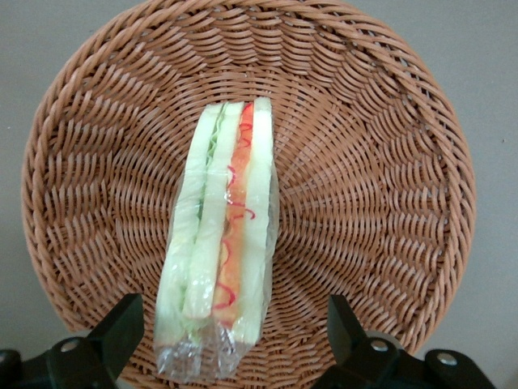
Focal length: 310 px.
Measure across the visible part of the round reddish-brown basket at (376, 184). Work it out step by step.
True size ≈ 28.7 cm
Edges: (23, 194), (473, 194)
Size in the image = 473 − 23 = 450 px
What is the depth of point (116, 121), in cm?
22.5
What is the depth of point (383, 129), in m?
0.217
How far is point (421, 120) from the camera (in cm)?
18.6
